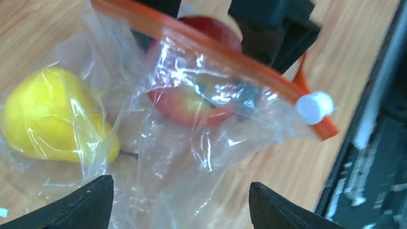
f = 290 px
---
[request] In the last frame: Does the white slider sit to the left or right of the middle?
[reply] right
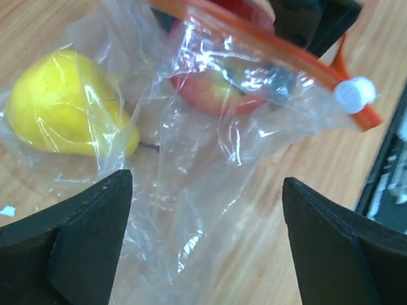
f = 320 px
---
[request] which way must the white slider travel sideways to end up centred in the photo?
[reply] left
